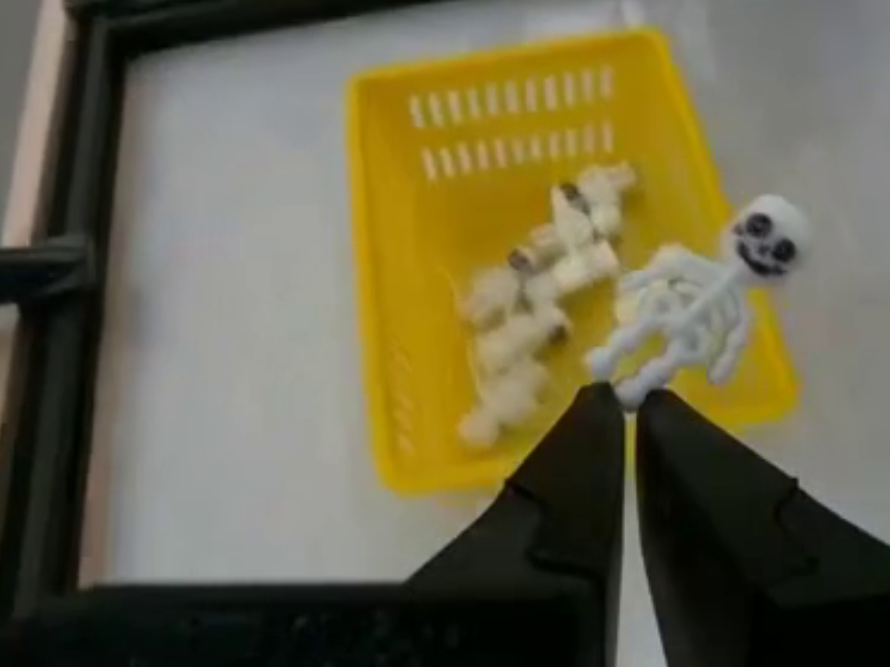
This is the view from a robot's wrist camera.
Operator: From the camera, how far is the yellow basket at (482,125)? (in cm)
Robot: Looks like 30cm.
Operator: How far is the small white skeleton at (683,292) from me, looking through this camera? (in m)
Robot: Maybe 0.11m.
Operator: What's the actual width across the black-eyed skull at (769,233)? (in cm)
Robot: 1cm, roughly.
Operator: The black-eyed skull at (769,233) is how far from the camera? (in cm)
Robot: I'd estimate 10cm.
